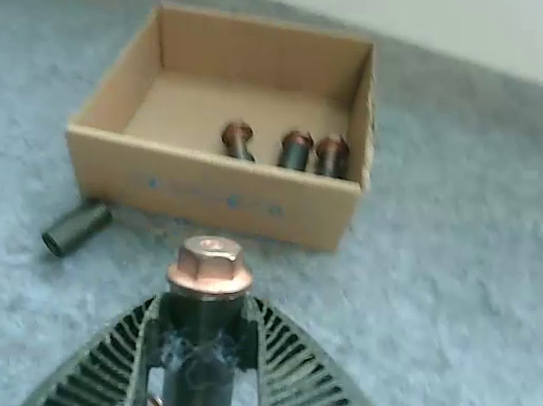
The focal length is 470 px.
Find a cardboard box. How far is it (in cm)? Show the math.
Position in the image: (198, 195)
Endpoints: (96, 90), (372, 151)
Apparent span = sqrt((372 - 96)**2 + (151 - 90)**2) = 283 px
Real span ~ 15.9 cm
Distance from the camera = focal length * real span / apparent span = 470 * 15.9 / 283 = 26.4 cm
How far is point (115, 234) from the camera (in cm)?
26.6
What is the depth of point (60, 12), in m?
0.429
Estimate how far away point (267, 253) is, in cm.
26.2
